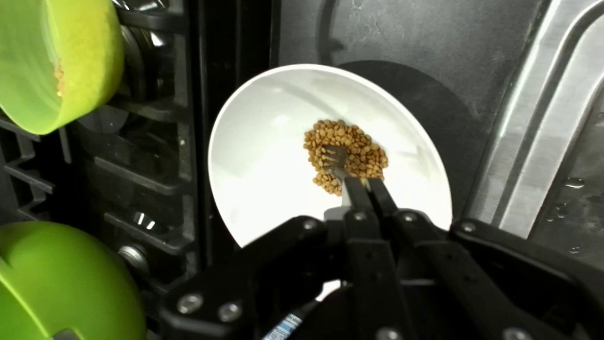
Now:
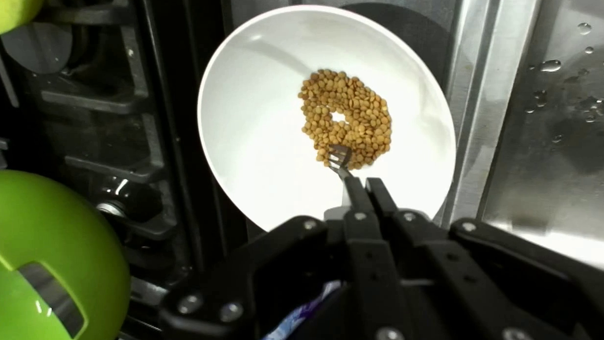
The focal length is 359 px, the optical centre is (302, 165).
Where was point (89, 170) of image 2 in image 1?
[124, 230]
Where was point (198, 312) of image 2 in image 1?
on the gripper
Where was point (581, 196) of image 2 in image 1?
hidden
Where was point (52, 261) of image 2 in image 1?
[83, 327]
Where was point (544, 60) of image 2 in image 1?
[566, 176]
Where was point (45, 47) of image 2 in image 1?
[103, 113]
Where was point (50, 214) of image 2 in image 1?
[86, 277]
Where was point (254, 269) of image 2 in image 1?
on the gripper
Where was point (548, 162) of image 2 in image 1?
hidden
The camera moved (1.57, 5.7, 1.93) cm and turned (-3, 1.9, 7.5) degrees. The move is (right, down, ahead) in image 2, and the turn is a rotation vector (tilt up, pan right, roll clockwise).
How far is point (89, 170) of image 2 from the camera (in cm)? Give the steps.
In image 1: (124, 230)
Lens distortion: small
With the camera's turn undone = (124, 230) rotated by (3, -1.9, -7.5) degrees = (120, 235)
Parallax in y = 235 - 170 = 65 px
Pixels from centre = 235 - 165 = 70 px
Depth = (focal length × move down - pixels from centre × move ahead) / parallax = (359 × 5.7 - 70 × 1.93) / 65 = (2046.3 - 135.1) / 65 = 1911.2 / 65 = 29.4 cm
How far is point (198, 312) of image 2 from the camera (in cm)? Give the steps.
In image 1: it moves with the camera, so can't triangulate
Depth ≈ 8.1 cm
